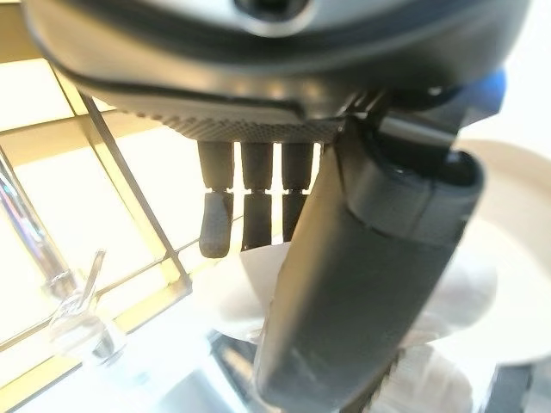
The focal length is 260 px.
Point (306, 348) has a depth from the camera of 8.0cm.
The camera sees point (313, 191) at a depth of 6.9cm.
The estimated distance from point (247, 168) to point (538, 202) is 22.6cm.
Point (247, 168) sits 14.0cm from the camera.
